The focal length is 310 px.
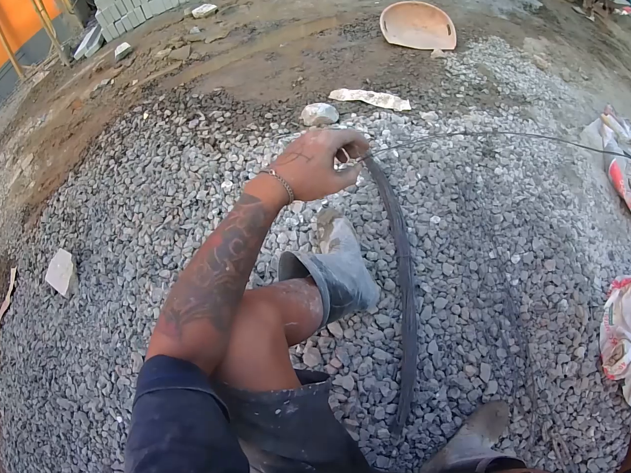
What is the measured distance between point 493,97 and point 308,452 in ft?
4.646

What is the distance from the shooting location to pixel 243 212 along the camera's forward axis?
30.2 cm

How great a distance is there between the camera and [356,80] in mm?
1202

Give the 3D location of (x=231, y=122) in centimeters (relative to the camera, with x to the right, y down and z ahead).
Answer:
(-34.5, -46.9, 116.6)

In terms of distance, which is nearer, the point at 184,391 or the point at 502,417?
the point at 184,391

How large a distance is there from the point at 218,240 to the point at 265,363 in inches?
5.50

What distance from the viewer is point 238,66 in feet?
4.473

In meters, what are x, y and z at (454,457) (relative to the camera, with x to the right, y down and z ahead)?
(0.263, 0.421, 0.429)

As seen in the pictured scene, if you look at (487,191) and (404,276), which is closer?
(404,276)

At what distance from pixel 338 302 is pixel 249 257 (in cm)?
27.2

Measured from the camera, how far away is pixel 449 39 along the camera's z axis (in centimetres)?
119.5

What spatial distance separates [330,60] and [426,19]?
618mm

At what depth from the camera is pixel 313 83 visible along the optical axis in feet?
4.047

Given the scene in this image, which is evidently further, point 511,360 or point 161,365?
point 511,360

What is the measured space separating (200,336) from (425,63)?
1.442m

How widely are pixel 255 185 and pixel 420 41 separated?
1485 millimetres

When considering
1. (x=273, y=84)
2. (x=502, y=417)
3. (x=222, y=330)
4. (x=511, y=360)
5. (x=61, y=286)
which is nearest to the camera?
(x=222, y=330)

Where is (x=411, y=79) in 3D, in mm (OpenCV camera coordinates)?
(414, -696, 1181)

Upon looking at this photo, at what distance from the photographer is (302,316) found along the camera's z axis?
16.76 inches

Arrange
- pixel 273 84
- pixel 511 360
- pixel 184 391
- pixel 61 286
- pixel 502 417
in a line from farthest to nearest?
pixel 273 84 → pixel 61 286 → pixel 511 360 → pixel 502 417 → pixel 184 391

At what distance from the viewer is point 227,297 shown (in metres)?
0.283

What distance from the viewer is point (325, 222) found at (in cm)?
72.9

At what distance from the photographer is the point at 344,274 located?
0.593m
